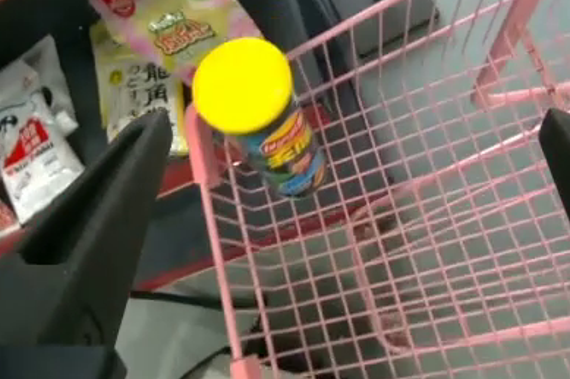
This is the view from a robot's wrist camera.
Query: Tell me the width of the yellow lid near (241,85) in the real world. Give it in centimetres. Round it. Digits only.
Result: 7
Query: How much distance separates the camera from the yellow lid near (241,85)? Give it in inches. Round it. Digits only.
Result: 13
